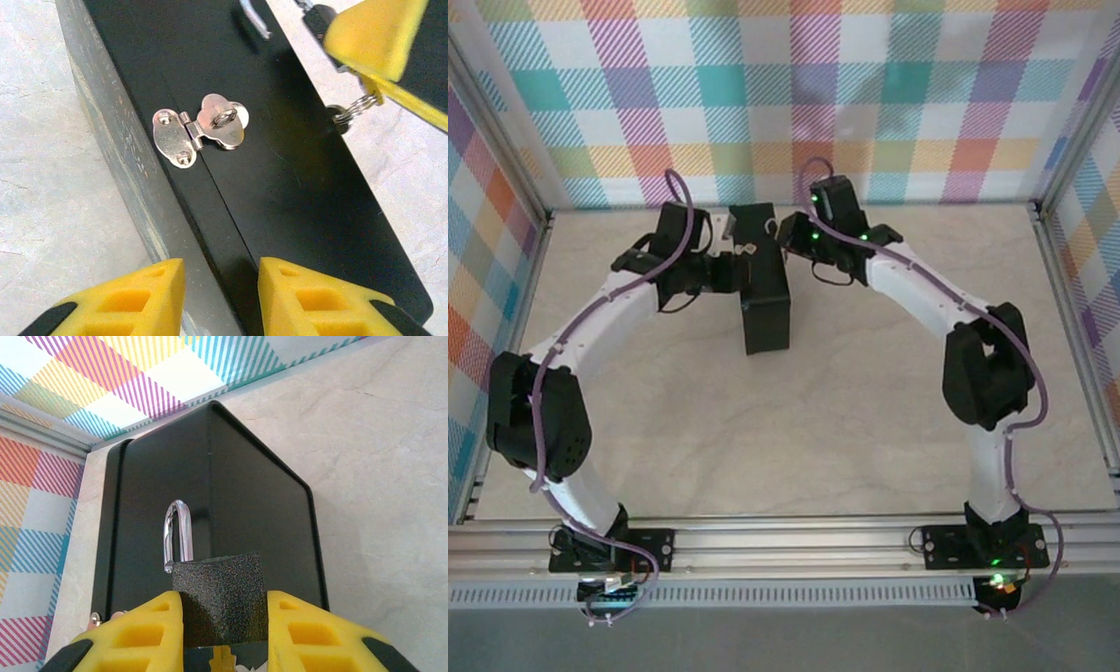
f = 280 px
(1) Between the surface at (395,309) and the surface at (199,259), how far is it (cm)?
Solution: 6.0 centimeters.
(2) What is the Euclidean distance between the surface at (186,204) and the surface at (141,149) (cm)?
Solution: 3.4 centimeters.
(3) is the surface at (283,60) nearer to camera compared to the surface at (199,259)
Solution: No.
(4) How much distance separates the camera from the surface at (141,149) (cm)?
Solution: 11.2 centimeters.
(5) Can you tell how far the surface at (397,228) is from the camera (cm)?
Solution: 35.1 centimeters.
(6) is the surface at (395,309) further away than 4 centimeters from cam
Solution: Yes.
